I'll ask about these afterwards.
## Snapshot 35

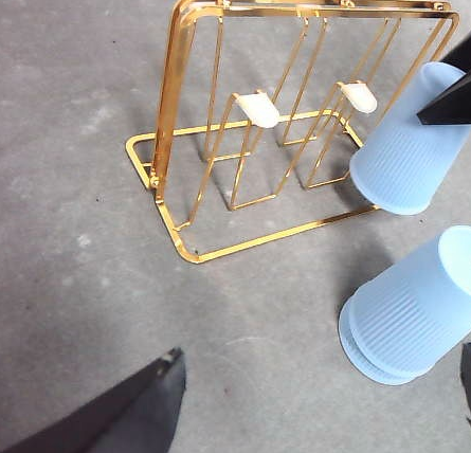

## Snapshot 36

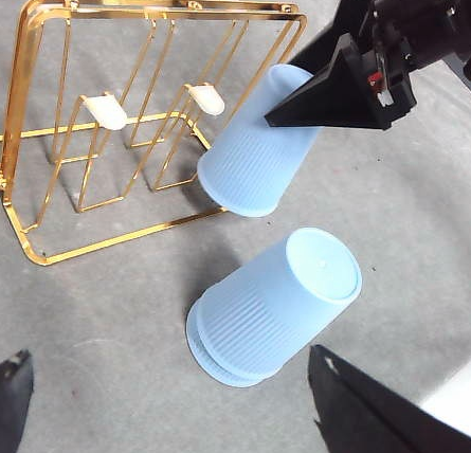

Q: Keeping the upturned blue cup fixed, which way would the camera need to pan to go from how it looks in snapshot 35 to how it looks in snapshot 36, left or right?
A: Right
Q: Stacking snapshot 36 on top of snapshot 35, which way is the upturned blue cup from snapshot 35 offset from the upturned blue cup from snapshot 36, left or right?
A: Right
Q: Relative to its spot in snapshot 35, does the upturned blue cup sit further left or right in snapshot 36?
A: Left
